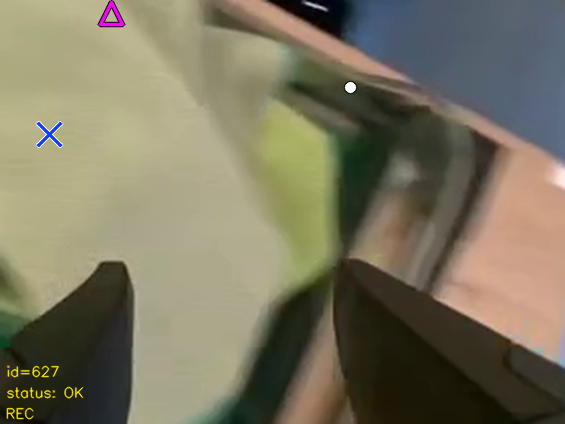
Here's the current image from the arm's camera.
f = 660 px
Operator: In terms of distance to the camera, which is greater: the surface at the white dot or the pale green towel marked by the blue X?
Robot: The surface at the white dot.
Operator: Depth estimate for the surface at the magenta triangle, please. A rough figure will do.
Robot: 24 cm.
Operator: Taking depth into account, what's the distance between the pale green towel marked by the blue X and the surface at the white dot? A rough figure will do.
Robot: 20 cm.
